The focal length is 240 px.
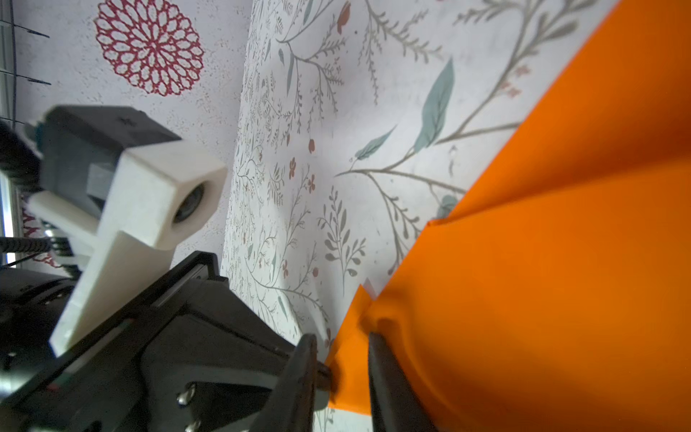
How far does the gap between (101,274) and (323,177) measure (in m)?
0.108

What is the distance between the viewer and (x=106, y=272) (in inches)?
3.48

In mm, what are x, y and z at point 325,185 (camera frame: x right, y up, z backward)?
(-12, 14, -150)

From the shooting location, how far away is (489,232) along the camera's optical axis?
0.200ft

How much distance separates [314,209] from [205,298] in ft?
0.252

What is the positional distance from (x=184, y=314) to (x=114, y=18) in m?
0.605

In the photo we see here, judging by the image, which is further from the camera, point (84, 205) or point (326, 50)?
point (326, 50)

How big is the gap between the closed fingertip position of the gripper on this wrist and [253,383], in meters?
0.047

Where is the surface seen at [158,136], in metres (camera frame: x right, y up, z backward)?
(-0.069, 0.025, -0.089)

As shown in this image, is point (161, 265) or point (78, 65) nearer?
point (161, 265)

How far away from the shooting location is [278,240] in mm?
222

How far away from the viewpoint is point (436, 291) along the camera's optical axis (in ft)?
0.241

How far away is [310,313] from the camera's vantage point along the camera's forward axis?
15.6cm

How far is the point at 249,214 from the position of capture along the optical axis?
35.0 cm

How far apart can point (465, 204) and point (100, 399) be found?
0.132m

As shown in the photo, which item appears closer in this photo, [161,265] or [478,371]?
[478,371]

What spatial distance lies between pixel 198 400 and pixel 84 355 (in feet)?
0.157

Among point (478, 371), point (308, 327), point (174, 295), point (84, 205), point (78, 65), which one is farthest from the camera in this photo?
point (78, 65)

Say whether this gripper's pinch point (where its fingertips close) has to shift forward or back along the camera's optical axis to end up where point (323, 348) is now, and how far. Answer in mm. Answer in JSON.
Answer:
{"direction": "forward", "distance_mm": 43}

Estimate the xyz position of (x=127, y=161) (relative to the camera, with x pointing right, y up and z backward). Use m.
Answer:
(-0.067, 0.014, -0.075)

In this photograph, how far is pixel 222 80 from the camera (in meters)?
0.546

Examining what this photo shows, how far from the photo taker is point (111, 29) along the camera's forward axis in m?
0.444

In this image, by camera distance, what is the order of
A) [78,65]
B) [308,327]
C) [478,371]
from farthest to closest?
[78,65]
[308,327]
[478,371]

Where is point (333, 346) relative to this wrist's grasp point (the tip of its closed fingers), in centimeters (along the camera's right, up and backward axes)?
(-0.4, -1.5, -3.0)

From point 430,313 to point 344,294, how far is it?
5.6cm

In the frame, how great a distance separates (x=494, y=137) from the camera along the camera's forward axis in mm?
66

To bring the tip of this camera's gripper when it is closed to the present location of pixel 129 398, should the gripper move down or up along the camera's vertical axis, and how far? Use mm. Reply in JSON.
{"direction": "down", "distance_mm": 17}
